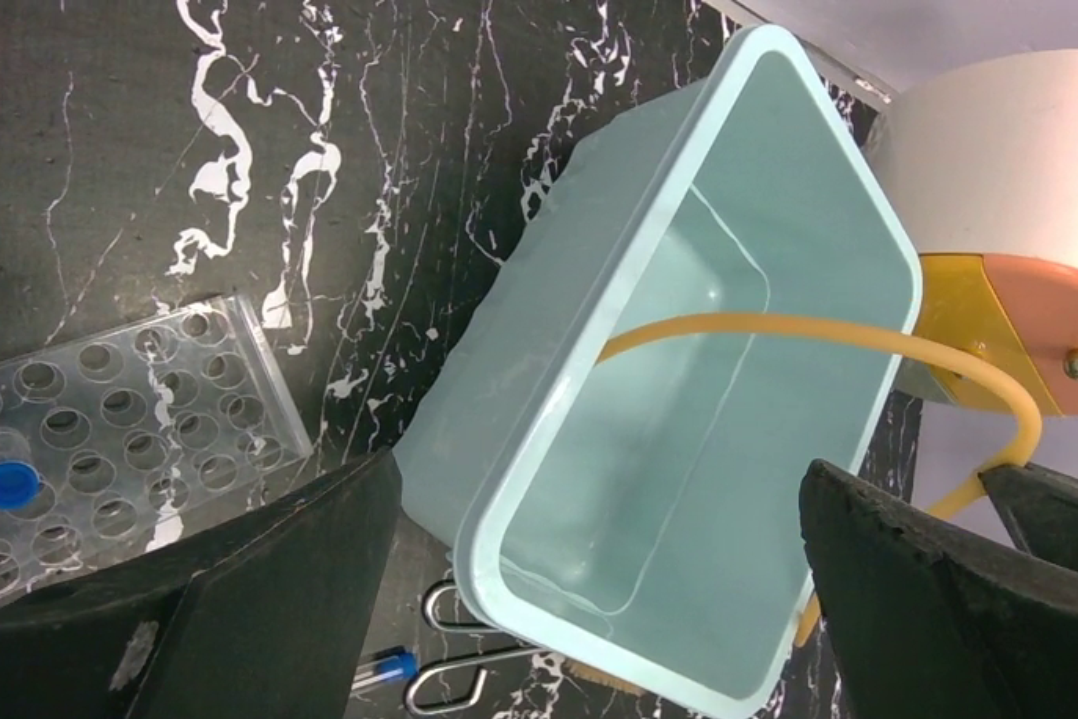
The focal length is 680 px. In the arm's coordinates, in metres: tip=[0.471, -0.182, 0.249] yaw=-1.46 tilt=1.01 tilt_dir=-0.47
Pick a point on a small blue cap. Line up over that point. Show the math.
Small blue cap: at (8, 485)
Going straight down, the gripper lands at: (278, 386)
Offset right in the image ≈ -0.099 m
Offset up in the image ≈ -0.017 m
Image right, in the arm's axes = (cos(yaw), sin(yaw)) = (cos(-1.46), sin(-1.46)) = (0.111, -0.994)
Image up, in the arm's axes = (-sin(yaw), cos(yaw)) = (0.994, 0.111)
Move = offset right × image right + offset up × image up = -0.099 × (0.111, -0.994) + (-0.017) × (0.994, 0.111) = (-0.028, 0.097) m
Goal = tip + move = (0.471, -0.182) + (-0.028, 0.097) = (0.443, -0.085) m
Length of the move = √((-0.028)² + 0.097²) = 0.101 m
Lined up already (within 0.02 m)? 0.101 ≥ 0.02, so no
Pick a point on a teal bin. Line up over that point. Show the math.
Teal bin: at (604, 478)
Going straight down, the gripper lands at: (278, 386)
Offset right in the image ≈ 0.201 m
Offset up in the image ≈ -0.073 m
Image right, in the arm's axes = (cos(yaw), sin(yaw)) = (cos(-1.46), sin(-1.46)) = (0.111, -0.994)
Image up, in the arm's axes = (-sin(yaw), cos(yaw)) = (0.994, 0.111)
Move = offset right × image right + offset up × image up = 0.201 × (0.111, -0.994) + (-0.073) × (0.994, 0.111) = (-0.050, -0.208) m
Goal = tip + move = (0.471, -0.182) + (-0.050, -0.208) = (0.421, -0.390) m
Length of the move = √((-0.050)² + (-0.208)²) = 0.214 m
Lined up already (within 0.02 m)? 0.214 ≥ 0.02, so no
